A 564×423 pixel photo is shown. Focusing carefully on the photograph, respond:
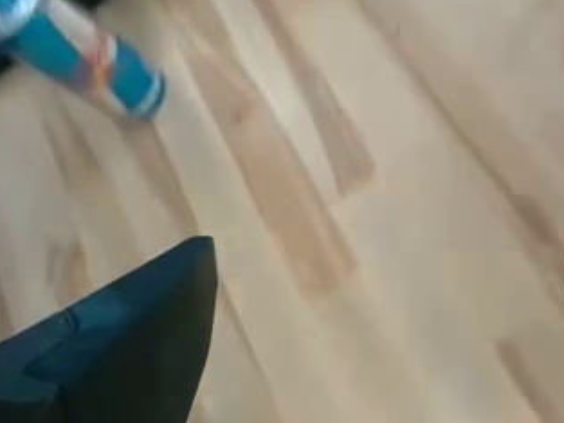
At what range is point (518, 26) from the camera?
372 millimetres

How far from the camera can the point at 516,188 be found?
1.136 ft

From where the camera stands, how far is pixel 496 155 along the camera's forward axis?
356 millimetres

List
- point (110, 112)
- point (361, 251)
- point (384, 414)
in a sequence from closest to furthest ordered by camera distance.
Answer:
point (384, 414)
point (361, 251)
point (110, 112)

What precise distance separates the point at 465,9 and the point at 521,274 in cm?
18.7

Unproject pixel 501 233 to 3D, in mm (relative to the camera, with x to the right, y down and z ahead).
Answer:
(133, 13, 344)

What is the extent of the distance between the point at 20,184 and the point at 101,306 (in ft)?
1.546

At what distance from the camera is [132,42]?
50.6cm

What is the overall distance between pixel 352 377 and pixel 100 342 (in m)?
0.307

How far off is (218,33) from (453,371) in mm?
310

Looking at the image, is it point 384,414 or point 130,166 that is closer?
point 384,414

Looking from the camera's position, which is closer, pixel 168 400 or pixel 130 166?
pixel 168 400

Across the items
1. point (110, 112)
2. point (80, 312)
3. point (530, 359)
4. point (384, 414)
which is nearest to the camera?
point (80, 312)

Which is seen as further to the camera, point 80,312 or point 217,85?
point 217,85

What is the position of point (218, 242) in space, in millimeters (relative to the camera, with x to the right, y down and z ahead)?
(-43, 21, 421)

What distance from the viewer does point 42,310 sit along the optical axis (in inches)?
18.29

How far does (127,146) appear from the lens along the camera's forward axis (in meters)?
0.476

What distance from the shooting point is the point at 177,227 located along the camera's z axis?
437mm

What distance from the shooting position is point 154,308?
0.082m

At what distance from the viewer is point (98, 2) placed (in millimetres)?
533

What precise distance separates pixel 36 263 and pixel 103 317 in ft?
1.428

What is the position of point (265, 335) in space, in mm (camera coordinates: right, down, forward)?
(-9, 79, 388)

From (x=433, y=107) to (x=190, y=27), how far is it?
22.0 centimetres
